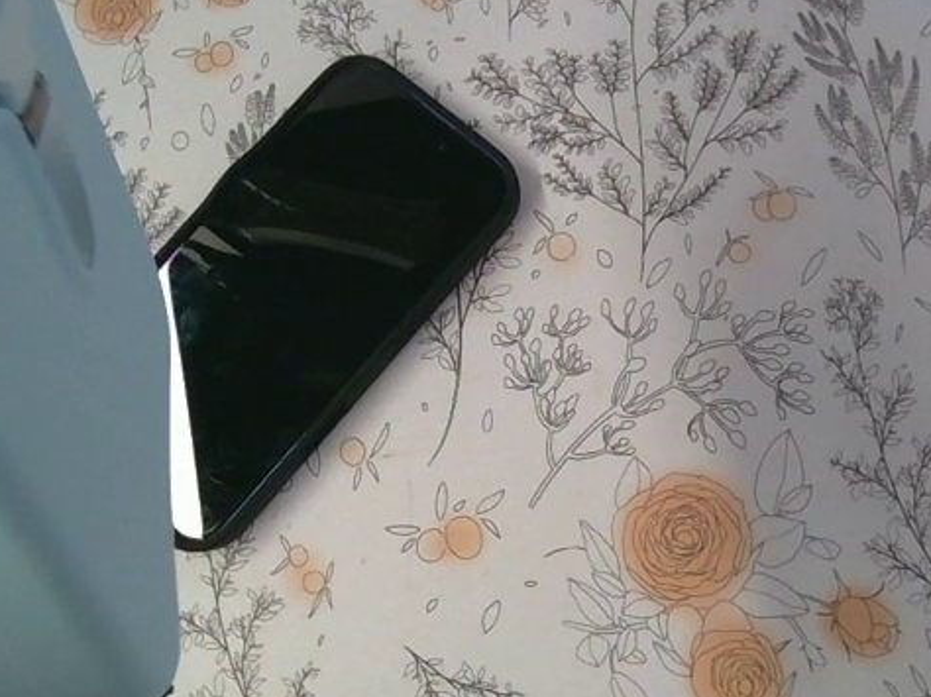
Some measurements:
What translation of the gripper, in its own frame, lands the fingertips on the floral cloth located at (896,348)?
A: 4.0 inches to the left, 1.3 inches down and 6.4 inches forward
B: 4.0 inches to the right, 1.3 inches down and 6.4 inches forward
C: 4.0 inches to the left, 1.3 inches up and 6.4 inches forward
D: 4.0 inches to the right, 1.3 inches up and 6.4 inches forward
B: 4.0 inches to the right, 1.3 inches down and 6.4 inches forward

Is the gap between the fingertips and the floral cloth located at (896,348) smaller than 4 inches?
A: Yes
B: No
B: No

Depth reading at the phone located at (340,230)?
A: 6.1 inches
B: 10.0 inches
B: 10.0 inches

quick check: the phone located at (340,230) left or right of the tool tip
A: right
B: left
B: left

